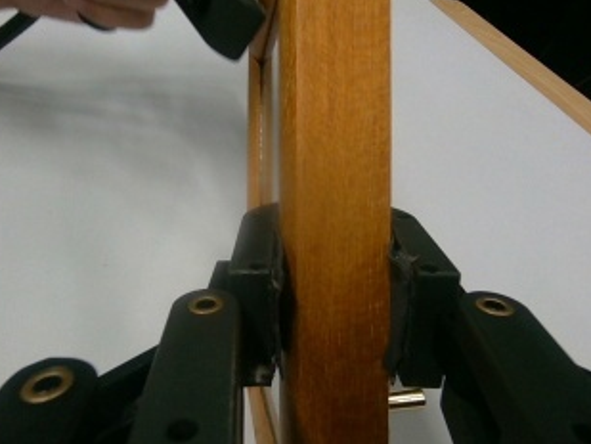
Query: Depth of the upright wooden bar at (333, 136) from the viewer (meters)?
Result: around 0.079m
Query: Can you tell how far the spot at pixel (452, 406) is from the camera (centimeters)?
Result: around 7.3cm
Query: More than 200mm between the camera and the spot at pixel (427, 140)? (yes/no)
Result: yes
